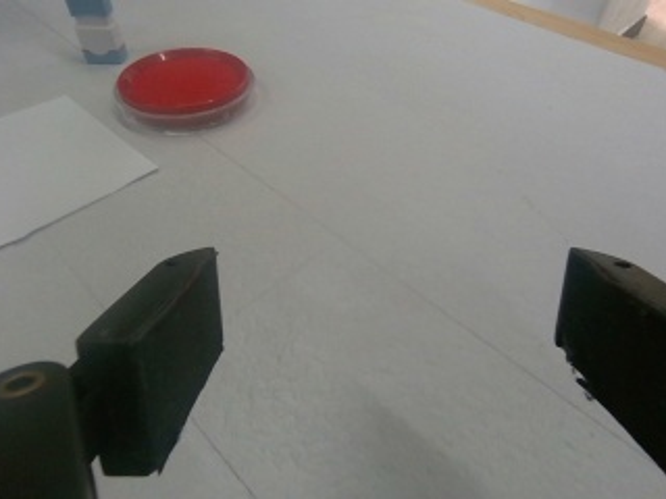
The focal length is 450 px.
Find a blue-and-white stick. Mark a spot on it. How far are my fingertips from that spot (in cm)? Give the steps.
Where the fingertips would meet: pixel (384, 275), depth ≈ 11.2 cm
Blue-and-white stick: pixel (94, 30), depth ≈ 28.9 cm
Ahead = object depth − fingertip depth = 28.9 − 11.2 = 17.7 cm
Right of the fingertips ≈ -17.2 cm
Down from the fingertips ≈ -14.7 cm
Total distance = √(ahead² + right² + down²) = √(17.7² + (-17.2)² + (-14.7)²) = 28.7 cm
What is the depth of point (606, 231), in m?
0.211
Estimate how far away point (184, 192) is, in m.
0.218
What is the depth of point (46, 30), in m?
0.337
